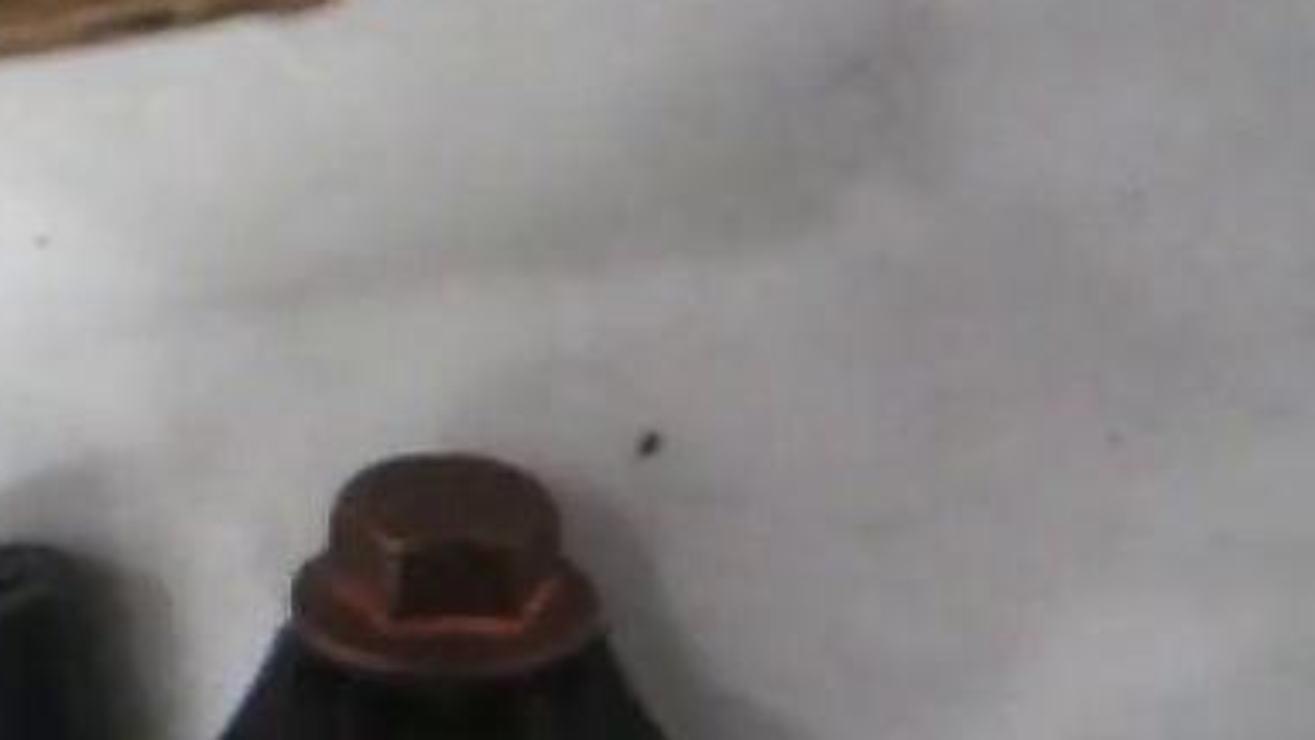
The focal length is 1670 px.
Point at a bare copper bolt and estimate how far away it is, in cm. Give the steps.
Position in the image: (446, 584)
Edge pixels: (303, 570), (577, 570)
Span in pixels = 577 - 303 = 274 px
Physical span ≈ 1.9 cm
Distance = focal length · physical span / span in pixels = 1670 · 1.9 / 274 = 11.6 cm
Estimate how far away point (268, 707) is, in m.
0.10
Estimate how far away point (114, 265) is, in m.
0.13
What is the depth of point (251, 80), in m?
0.12
